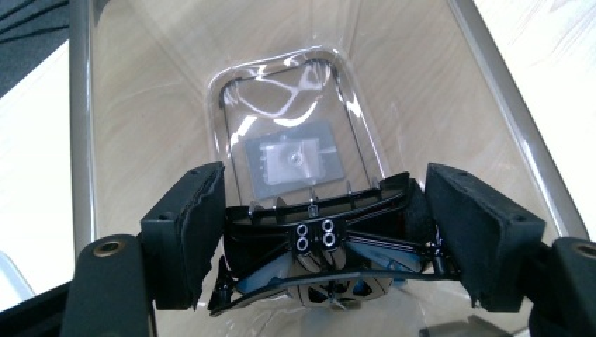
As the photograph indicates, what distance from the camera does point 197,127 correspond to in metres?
0.261

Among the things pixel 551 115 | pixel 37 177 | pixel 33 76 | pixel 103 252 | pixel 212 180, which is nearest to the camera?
pixel 103 252

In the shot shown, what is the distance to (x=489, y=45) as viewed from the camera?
10.27 inches

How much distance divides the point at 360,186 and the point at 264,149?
3.23 inches

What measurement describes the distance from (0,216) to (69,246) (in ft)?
0.231

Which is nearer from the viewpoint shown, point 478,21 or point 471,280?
point 471,280

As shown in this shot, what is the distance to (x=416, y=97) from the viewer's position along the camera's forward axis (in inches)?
9.94

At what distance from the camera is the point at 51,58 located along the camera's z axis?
0.967ft

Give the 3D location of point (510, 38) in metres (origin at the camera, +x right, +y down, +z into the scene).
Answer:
(0.184, -0.113, 0.261)

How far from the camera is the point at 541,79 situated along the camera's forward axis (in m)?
0.249

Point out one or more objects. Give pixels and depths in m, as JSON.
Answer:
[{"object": "container", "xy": [295, 106], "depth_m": 0.259}]

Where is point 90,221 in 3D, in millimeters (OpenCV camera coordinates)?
(-168, 43, 245)

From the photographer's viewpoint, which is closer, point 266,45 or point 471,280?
point 471,280

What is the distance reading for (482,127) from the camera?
0.241m

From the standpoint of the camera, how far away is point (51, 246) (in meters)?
0.242

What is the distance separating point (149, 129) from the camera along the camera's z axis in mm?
264

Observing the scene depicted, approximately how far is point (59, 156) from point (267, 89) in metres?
0.191

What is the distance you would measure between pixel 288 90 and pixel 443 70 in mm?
132
